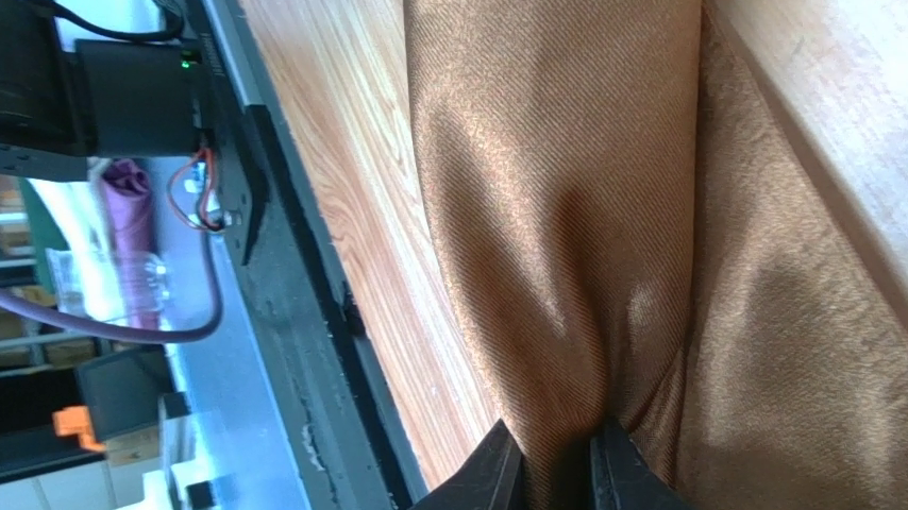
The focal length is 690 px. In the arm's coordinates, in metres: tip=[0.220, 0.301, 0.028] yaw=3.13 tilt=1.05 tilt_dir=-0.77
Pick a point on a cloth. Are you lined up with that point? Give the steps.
Cloth: at (672, 307)
Spot straight below the gripper: (614, 413)
Offset right in the picture ≈ 0.026 m
Offset up in the picture ≈ 0.029 m
Picture right, in the arm's axes = (cos(yaw), sin(yaw)) = (cos(3.13), sin(3.13)) = (-1.000, 0.012)
Picture up, in the arm's axes = (-sin(yaw), cos(yaw)) = (-0.012, -1.000)
Move = offset right × picture right + offset up × picture up = 0.026 × (-1.000, 0.012) + 0.029 × (-0.012, -1.000) = (-0.026, -0.029) m
New position = tip + move = (0.220, 0.301) + (-0.026, -0.029) = (0.194, 0.272) m
Length of the move = √((-0.026)² + (-0.029)²) = 0.039 m
Lined up (within 0.02 m)? 0.039 ≥ 0.02, so no
